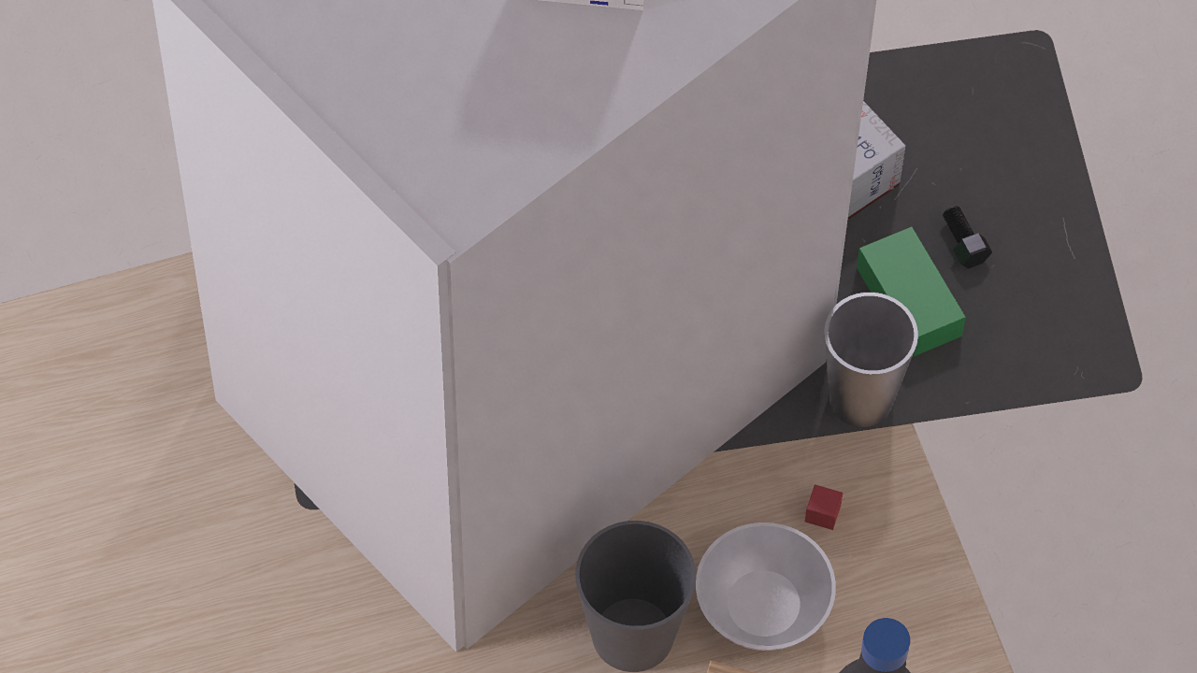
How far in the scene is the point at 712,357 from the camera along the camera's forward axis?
293.6 centimetres

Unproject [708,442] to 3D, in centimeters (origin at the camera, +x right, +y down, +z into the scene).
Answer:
(8.6, 8.3, 306.2)

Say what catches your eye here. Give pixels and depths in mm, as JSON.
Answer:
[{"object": "bowl", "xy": [765, 586], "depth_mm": 3026}, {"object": "block", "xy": [913, 286], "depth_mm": 3124}]

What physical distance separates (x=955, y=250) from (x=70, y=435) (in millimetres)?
726

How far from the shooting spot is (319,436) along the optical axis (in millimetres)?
2934

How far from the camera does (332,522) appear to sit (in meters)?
3.051

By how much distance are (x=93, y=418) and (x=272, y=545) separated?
184mm

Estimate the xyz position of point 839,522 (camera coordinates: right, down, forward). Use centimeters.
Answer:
(18.9, 14.6, 305.8)

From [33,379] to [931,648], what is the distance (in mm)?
745

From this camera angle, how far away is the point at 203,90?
103.88 inches

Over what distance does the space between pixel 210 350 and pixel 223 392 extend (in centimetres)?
5.6

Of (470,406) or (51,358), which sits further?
(51,358)

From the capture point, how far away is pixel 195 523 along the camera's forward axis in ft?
10.010

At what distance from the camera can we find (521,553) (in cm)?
294.0

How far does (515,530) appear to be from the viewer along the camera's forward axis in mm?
2897

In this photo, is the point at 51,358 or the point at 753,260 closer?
the point at 753,260

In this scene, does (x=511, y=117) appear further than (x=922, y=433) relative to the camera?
No

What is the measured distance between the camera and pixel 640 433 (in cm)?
294.0
